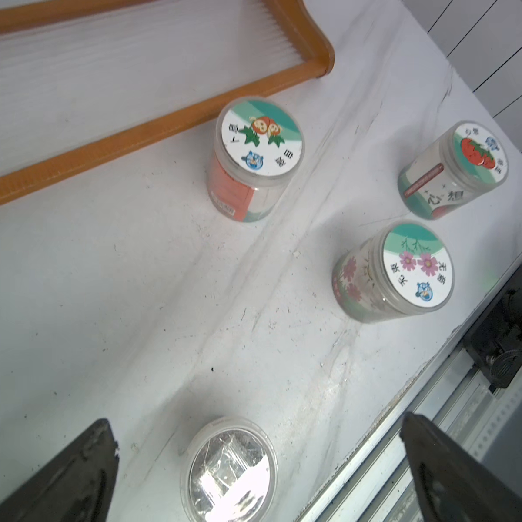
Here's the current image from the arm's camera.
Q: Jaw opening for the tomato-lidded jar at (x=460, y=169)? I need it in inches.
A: 2.9 inches
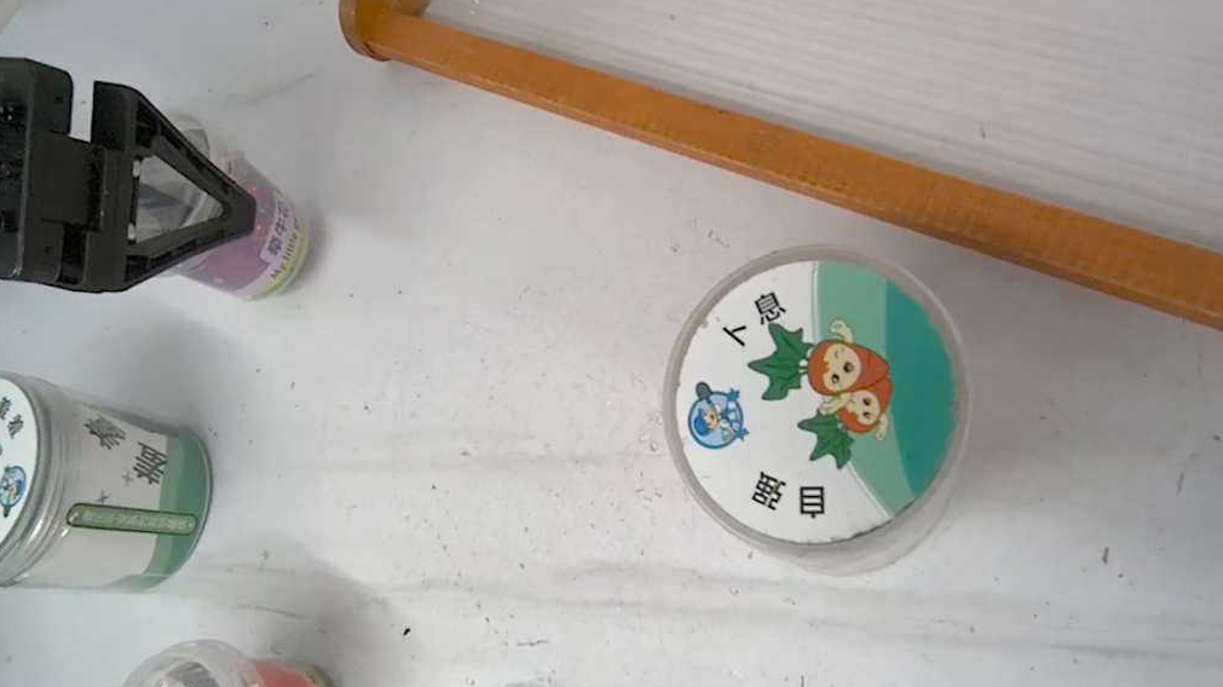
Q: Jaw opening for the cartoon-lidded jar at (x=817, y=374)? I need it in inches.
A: 3.2 inches
